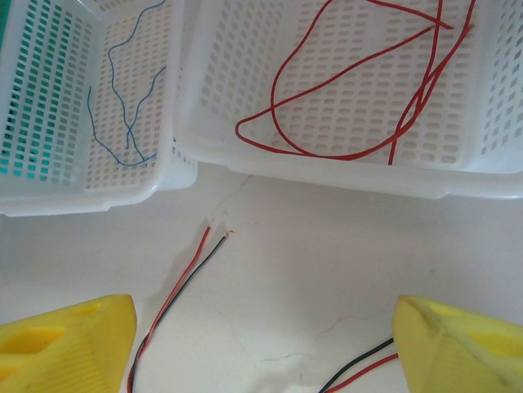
Prompt: how much to nudge the hand left or right for the white basket at pixel (462, 149)
Response: right 0.166 metres

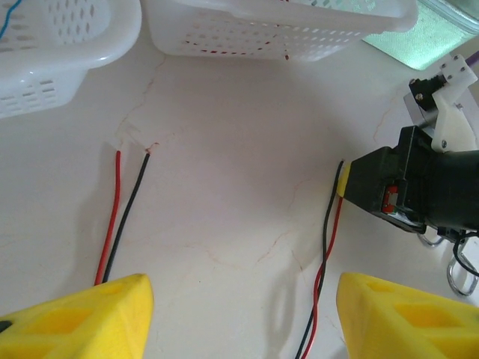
Prompt: how much to nudge the hand left or right for the white basket at pixel (257, 29)
Response: right 0.010 metres

